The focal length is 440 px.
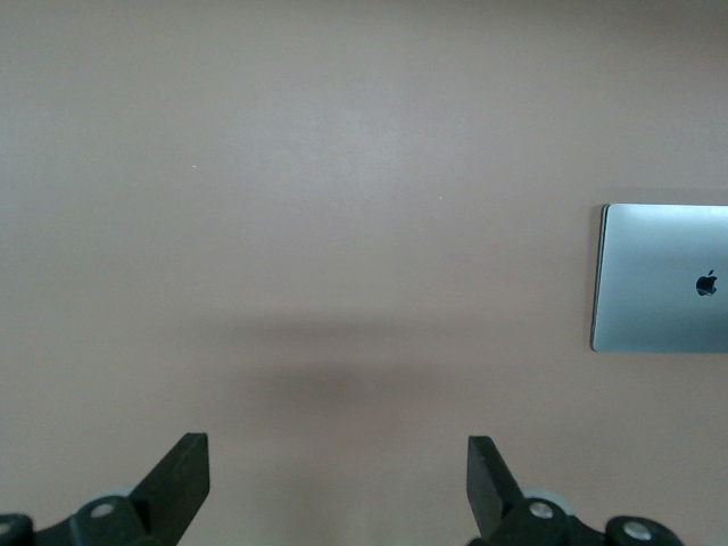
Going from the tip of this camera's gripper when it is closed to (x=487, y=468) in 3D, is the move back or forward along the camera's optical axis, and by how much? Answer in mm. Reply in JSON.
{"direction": "back", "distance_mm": 35}

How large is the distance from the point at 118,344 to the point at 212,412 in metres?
0.159

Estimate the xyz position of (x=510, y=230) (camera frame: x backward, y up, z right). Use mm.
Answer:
(-603, 65, 195)

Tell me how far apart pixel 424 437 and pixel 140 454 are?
0.408 meters

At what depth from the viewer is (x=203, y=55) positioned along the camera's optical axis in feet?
1.835

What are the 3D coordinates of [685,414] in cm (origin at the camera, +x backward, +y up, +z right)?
(-64.6, -20.2, 47.0)

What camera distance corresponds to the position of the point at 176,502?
0.126 meters

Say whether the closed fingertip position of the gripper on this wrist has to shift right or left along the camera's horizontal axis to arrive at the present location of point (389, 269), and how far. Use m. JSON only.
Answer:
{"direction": "right", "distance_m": 0.040}

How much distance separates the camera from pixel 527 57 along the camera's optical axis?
0.574m

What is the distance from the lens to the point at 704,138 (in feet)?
1.959

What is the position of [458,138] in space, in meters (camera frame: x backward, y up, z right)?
(-0.585, 0.186, 0.122)

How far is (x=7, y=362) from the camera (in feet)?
1.970

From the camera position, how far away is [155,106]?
56.5 cm

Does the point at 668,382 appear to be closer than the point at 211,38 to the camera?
No

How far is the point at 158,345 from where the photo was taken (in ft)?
1.986

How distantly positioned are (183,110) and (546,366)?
60.6cm

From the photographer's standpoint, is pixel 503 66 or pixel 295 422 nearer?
pixel 503 66

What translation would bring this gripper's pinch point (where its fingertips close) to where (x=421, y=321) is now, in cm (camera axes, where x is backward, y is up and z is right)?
(-45.0, 0.2, 8.5)

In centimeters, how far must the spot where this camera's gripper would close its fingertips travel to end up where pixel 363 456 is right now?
51.1

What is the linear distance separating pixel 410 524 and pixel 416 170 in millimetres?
516

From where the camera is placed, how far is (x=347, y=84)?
0.570 meters

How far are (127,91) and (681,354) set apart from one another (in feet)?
2.771

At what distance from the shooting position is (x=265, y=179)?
1.911ft

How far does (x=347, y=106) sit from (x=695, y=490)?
2.490ft
